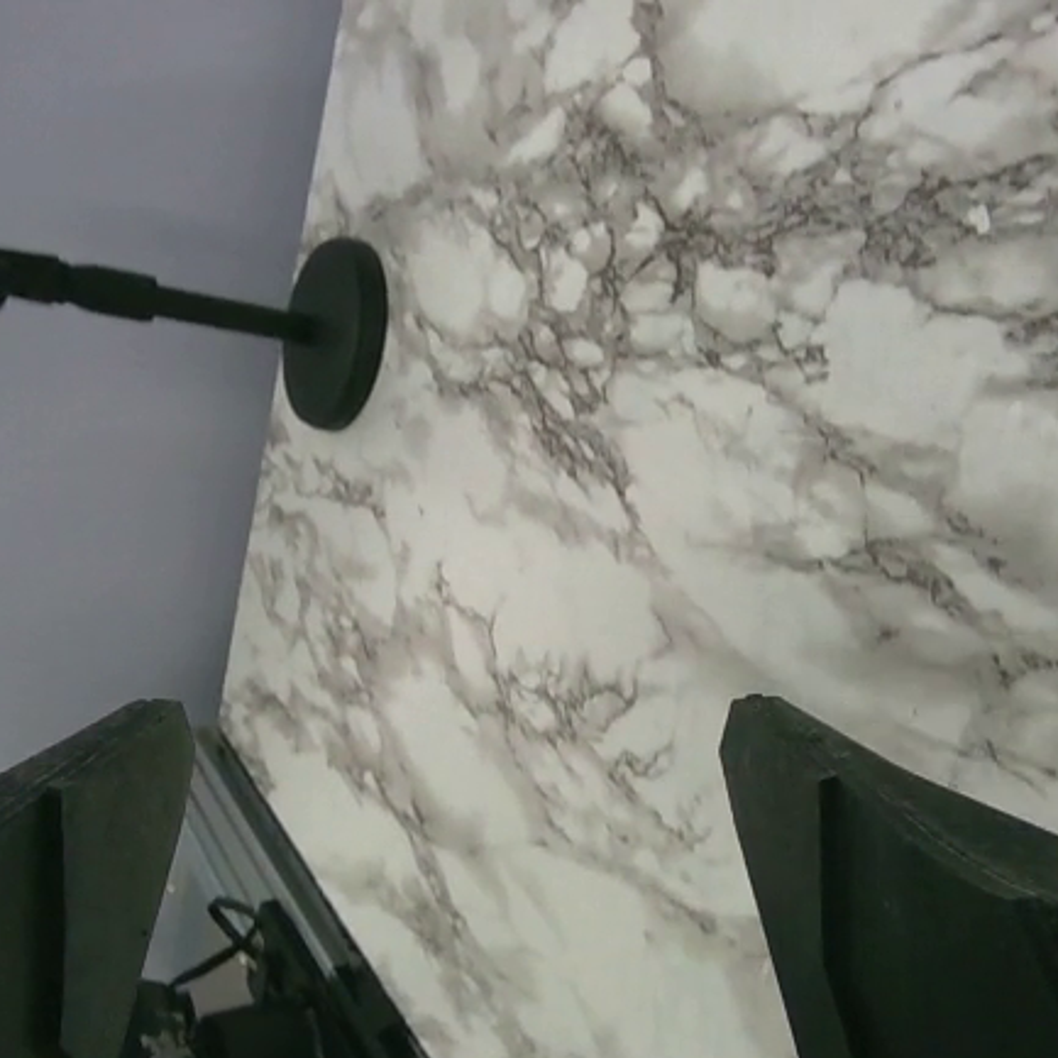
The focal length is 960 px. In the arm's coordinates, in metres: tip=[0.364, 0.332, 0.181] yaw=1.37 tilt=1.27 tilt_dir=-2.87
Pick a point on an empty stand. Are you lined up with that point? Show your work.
Empty stand: pixel (343, 333)
Spot straight below the gripper: (998, 718)
Offset right in the picture ≈ -0.327 m
Offset up in the picture ≈ 0.214 m
Picture right, in the arm's axes = (cos(yaw), sin(yaw)) = (cos(1.37), sin(1.37)) = (0.199, 0.980)
Picture up, in the arm's axes = (-sin(yaw), cos(yaw)) = (-0.980, 0.199)
Move = offset right * picture right + offset up * picture up = -0.327 * (0.199, 0.980) + 0.214 * (-0.980, 0.199) = (-0.275, -0.278) m
Target = tip + move = (0.364, 0.332) + (-0.275, -0.278) = (0.089, 0.054) m
Distance to move = sqrt((-0.275)^2 + (-0.278)^2) = 0.391 m
Lined up (within 0.02 m)? 0.391 >= 0.02, so no
